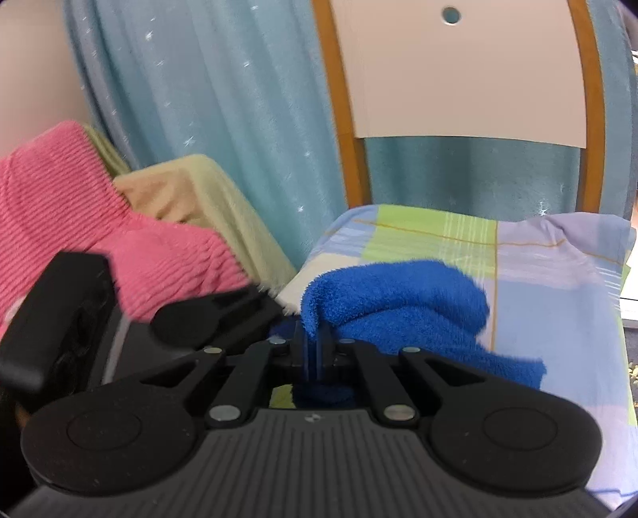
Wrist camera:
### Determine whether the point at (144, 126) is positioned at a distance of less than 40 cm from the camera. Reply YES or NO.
NO.

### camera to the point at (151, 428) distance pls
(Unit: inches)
1.8 in.

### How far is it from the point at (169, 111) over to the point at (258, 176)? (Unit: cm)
36.9 cm.

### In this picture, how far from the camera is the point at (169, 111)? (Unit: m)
0.740 m.

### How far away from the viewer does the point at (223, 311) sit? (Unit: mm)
180 mm.

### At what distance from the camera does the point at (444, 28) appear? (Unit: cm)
25.6 cm.

